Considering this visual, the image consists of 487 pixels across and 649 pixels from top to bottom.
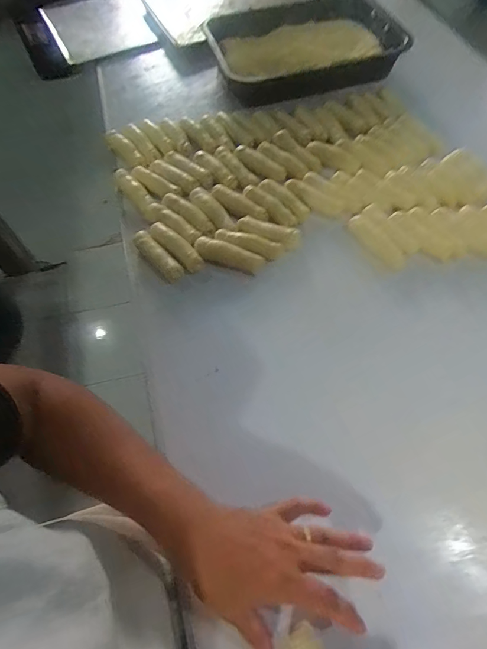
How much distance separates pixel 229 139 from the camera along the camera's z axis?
0.710m

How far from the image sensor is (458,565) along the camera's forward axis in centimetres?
61.7

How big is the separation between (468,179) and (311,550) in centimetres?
59.0

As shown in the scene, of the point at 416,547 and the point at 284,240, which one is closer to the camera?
the point at 284,240

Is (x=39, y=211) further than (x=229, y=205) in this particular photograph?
Yes

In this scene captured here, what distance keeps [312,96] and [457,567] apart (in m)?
0.868

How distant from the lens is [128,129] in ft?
2.337

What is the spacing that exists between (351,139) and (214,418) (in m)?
0.531

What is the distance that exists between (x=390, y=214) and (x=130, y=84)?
2.128ft

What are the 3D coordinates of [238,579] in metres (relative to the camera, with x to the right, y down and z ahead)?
(-0.004, 0.200, 0.309)

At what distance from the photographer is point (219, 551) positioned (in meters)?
0.319

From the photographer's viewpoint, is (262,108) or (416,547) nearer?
(416,547)

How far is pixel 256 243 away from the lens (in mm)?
572

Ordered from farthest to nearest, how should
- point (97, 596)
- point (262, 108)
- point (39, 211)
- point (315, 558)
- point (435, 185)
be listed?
point (39, 211), point (262, 108), point (435, 185), point (315, 558), point (97, 596)

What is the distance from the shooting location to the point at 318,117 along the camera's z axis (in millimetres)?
693

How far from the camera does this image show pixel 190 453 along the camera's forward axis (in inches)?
26.49

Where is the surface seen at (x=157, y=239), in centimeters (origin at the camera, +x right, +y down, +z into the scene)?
(-12.6, -12.5, 57.9)

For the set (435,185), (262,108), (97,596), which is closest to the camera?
(97,596)

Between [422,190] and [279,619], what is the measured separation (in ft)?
1.957

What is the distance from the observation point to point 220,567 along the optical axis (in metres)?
0.314

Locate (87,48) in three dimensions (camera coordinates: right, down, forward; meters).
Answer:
(-0.368, -0.651, 0.933)

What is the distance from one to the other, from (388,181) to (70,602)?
649mm

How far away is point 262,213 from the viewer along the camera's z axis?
2.008 ft
